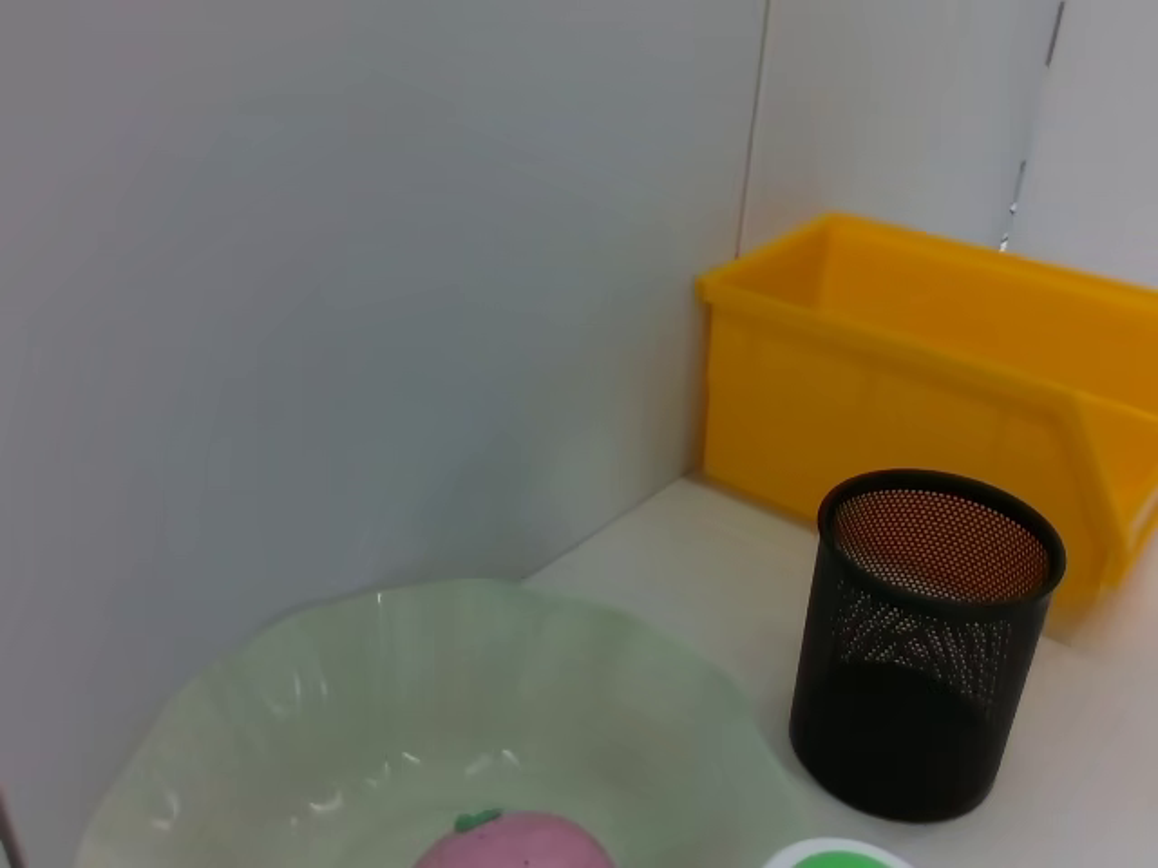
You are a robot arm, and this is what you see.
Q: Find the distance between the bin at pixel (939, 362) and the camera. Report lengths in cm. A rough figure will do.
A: 48 cm.
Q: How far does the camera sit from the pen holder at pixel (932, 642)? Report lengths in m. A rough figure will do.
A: 0.37 m.
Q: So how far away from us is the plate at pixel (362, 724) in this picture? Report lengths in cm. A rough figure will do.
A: 41 cm.
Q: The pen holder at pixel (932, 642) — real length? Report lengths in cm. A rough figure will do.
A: 13 cm.
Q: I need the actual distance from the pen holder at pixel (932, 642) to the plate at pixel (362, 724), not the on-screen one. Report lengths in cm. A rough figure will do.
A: 20 cm.
